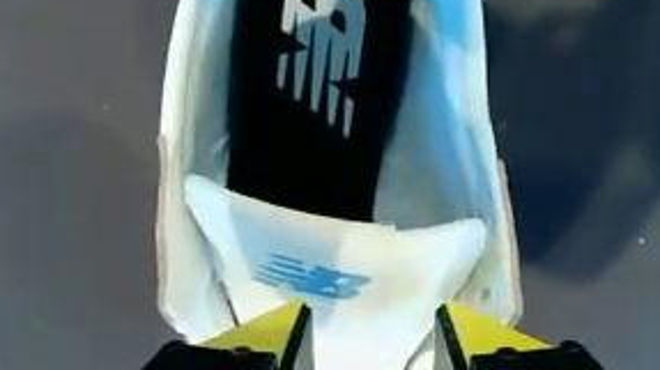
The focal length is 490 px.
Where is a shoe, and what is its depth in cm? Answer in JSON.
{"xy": [330, 168], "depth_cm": 17.2}
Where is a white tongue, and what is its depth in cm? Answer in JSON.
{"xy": [258, 240], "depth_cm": 11.1}
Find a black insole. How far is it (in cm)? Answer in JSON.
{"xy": [320, 49], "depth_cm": 16.2}
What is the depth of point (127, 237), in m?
0.212
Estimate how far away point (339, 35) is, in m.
0.161
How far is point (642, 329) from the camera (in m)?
0.260
